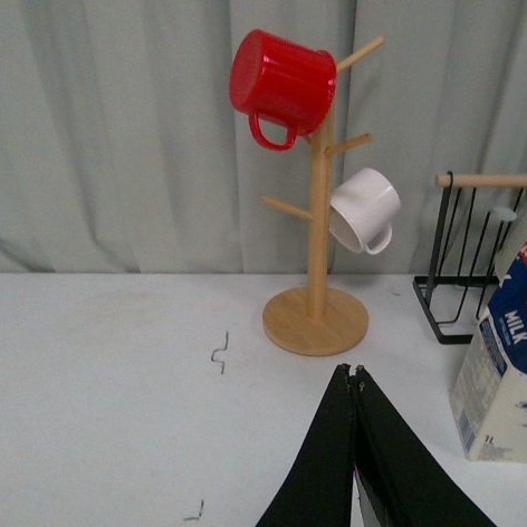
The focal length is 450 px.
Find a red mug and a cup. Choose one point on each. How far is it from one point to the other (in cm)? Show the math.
Red mug: pixel (283, 80), depth: about 35.6 cm
Cup: pixel (364, 203), depth: about 46.7 cm
Gap in the image plane: about 11.5 cm
Depth gap = 46.7 - 35.6 = 11.1 cm
Total distance = sqrt(gap in the image plane^2 + depth gap^2) = sqrt(11.5^2 + 11.1^2) = 16.0 cm
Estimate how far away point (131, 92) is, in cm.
47.3
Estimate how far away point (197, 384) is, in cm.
45.4
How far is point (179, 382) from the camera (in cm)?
45.7
